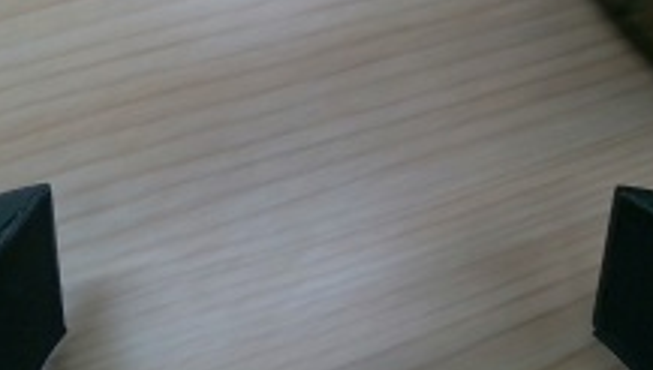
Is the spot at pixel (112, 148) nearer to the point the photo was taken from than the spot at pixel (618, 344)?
no
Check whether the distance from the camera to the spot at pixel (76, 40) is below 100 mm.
no
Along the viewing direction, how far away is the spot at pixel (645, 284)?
86 mm
